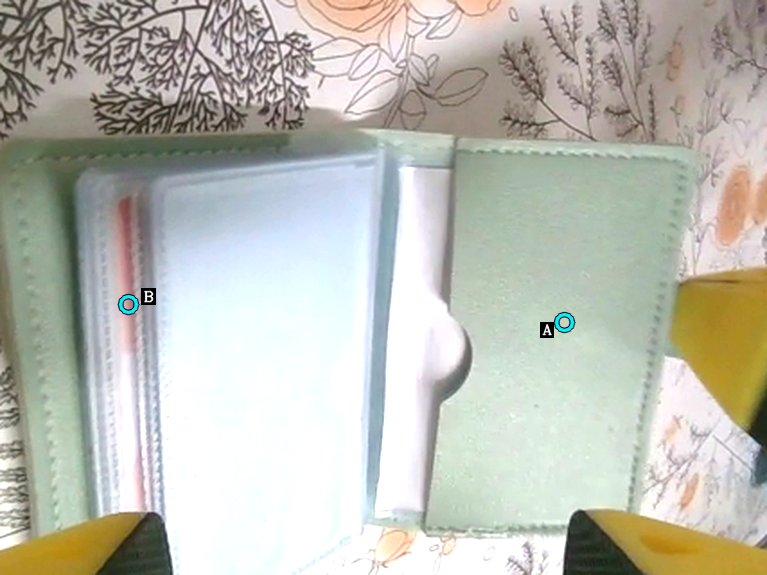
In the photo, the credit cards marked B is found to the left of the gripper.
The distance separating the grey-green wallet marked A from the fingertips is ninety-four millimetres.
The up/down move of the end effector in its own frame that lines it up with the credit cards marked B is seventeen millimetres up.
